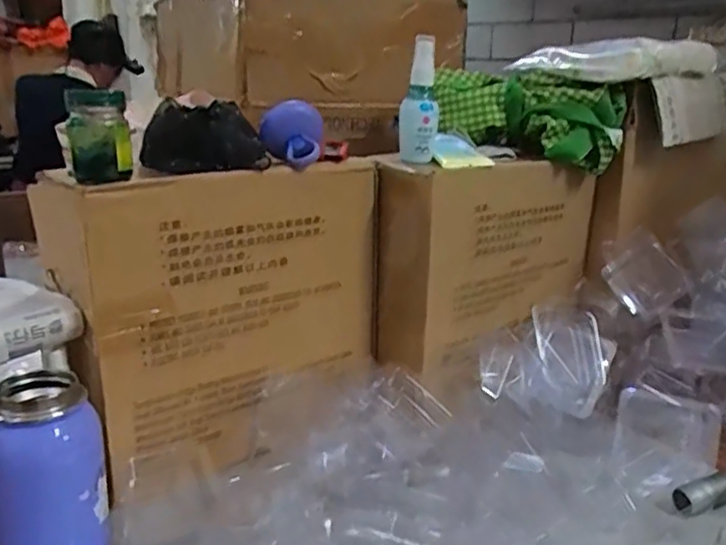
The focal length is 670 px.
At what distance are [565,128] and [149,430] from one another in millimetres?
521

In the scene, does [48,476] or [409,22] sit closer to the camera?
[48,476]

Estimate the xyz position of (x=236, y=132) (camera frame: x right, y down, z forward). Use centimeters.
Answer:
(-10.7, -11.9, 57.2)

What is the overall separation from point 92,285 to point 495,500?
366mm

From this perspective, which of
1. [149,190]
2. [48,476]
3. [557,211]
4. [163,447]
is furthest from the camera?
[557,211]

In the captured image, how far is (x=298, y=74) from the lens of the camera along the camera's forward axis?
2.758 ft

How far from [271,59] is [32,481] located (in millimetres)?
544

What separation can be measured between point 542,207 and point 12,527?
57.8 cm

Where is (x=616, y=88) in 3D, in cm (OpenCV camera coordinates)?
(28.4, -20.6, 73.7)

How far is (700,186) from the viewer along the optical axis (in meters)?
0.86

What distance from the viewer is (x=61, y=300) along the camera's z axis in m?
0.56

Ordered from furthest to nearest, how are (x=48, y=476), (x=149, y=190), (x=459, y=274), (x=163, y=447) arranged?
(x=459, y=274), (x=163, y=447), (x=149, y=190), (x=48, y=476)

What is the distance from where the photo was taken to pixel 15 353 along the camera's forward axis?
51.7 cm

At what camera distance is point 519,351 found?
664 mm

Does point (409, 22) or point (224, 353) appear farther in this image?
point (409, 22)

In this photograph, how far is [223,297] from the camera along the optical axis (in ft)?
1.94

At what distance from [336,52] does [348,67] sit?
2.6 cm

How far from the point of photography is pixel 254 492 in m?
0.61

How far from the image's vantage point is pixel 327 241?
0.64 metres

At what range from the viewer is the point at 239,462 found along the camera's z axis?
62.5 centimetres

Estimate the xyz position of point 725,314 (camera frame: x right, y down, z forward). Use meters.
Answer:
(0.412, 0.048, 0.743)

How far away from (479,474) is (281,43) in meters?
0.54

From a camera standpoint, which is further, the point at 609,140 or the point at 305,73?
the point at 305,73
